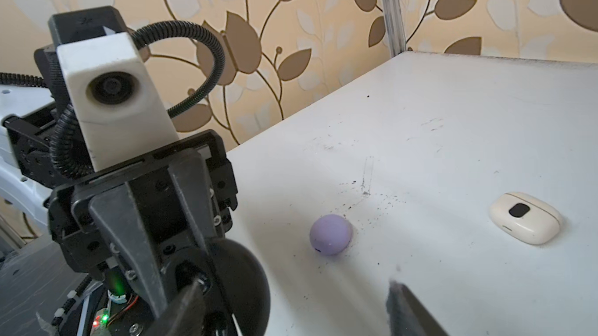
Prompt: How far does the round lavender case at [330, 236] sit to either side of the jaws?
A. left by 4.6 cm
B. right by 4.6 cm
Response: B. right by 4.6 cm

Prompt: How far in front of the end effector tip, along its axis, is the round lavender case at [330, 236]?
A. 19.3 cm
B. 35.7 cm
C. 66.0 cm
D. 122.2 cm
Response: A. 19.3 cm

